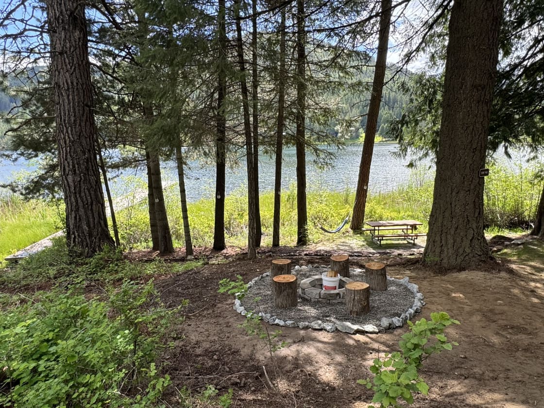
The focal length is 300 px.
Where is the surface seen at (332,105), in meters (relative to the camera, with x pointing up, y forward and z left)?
(2.05, 6.28, -1.26)

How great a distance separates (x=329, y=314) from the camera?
120 inches

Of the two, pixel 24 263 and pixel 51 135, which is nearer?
pixel 24 263

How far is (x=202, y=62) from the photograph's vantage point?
4.14 meters

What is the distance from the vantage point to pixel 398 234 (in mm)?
6758

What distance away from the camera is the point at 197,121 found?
4.54 m

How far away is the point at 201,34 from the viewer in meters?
3.94

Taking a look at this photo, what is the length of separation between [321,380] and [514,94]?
600 centimetres

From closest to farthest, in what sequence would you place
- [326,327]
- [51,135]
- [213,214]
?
[326,327] → [51,135] → [213,214]

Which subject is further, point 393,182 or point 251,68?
point 393,182

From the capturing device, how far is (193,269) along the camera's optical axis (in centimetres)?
462

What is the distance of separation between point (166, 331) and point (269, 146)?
4327 millimetres

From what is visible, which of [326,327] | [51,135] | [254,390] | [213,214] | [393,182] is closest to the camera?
[254,390]

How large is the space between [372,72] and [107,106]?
20.0 ft

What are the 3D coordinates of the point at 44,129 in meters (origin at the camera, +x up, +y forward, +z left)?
(1.42, 5.77, 4.35)

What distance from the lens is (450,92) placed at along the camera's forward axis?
4.02 m

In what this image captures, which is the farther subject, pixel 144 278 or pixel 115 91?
pixel 115 91

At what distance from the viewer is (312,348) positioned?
2432 millimetres

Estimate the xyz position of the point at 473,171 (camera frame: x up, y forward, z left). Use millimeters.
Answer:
(424, 3955, -2652)

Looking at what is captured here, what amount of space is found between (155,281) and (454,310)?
11.7 feet

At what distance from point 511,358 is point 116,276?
158 inches

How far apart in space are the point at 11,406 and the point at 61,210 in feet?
23.1

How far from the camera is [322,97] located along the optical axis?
6.19 m
